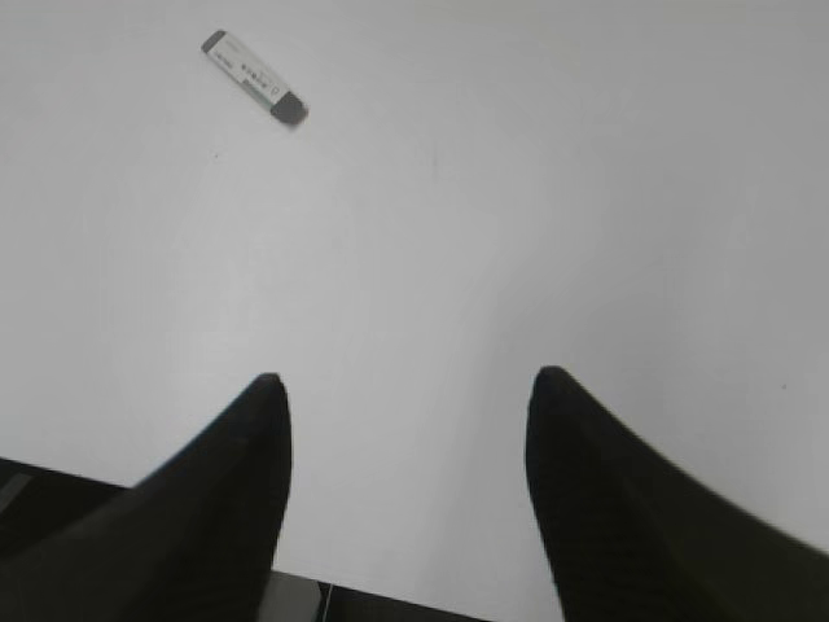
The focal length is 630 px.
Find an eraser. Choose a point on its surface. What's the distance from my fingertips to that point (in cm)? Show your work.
Where the fingertips would meet: pixel (411, 420), depth ≈ 12.1 cm
Eraser: pixel (257, 78), depth ≈ 33.4 cm
Forward = object depth - fingertip depth = 33.4 - 12.1 = 21.3 cm
Right of the fingertips ≈ -8.3 cm
Down from the fingertips ≈ -13.5 cm
Straight-line distance = √(forward² + right² + down²) = √(21.3² + (-8.3)² + (-13.5)²) = 26.5 cm
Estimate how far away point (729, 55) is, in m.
0.35
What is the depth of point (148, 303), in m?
0.34
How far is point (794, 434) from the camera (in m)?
0.34
